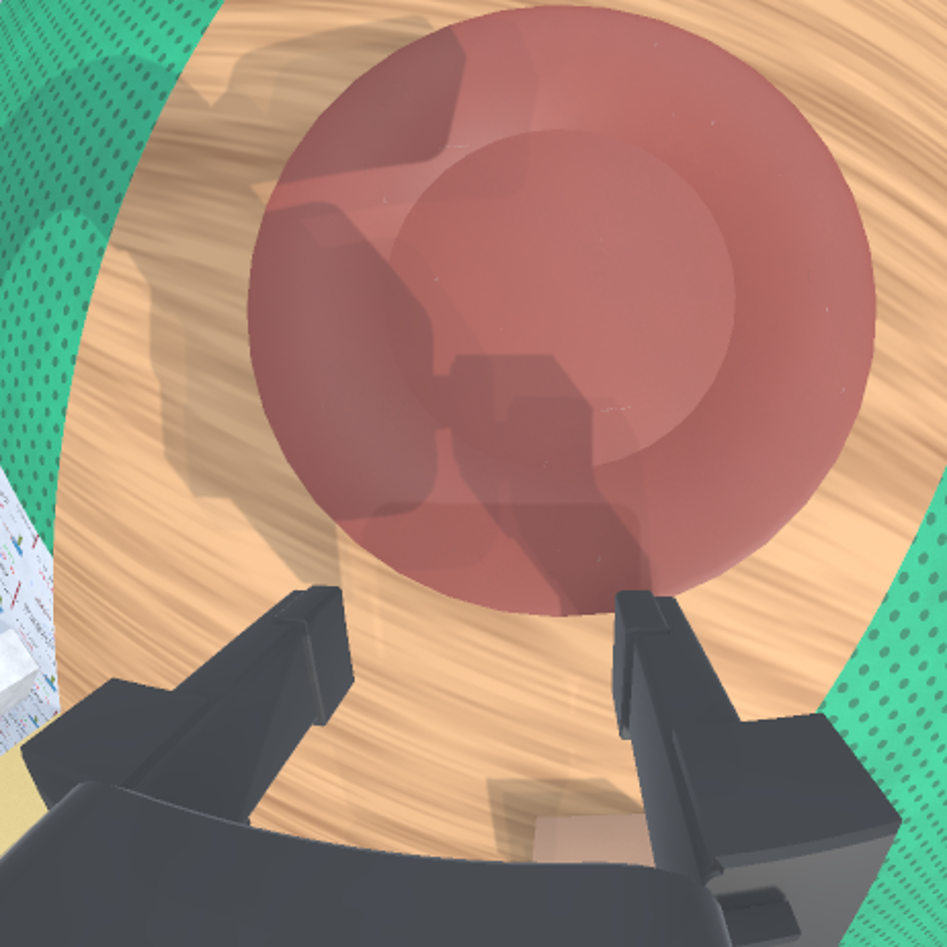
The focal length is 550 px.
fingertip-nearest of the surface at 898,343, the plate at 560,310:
the plate
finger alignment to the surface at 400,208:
2 centimetres to the left / 11 centimetres up
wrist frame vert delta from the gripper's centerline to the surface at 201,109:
16 centimetres up
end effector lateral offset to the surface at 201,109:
10 centimetres to the left
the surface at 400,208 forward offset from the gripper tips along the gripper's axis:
2 centimetres
